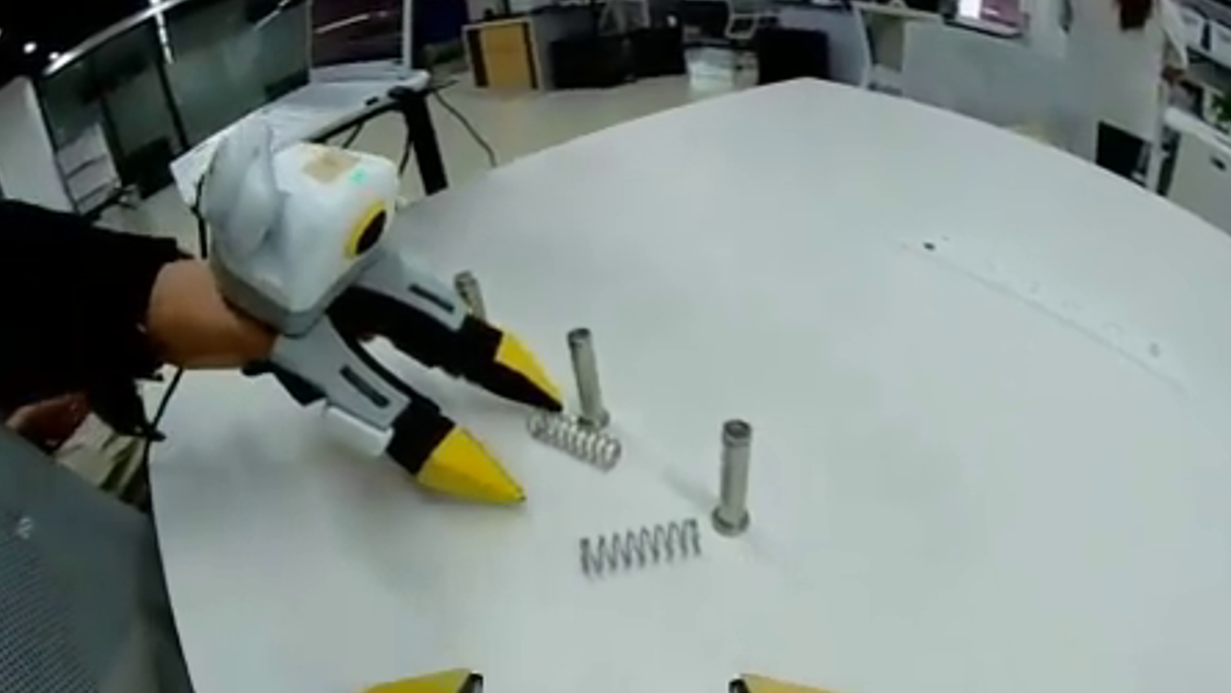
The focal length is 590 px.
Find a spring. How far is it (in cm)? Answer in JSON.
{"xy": [661, 542], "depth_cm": 25.3}
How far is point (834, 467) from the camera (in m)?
0.270
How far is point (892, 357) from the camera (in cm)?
32.3
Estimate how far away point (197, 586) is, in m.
0.261
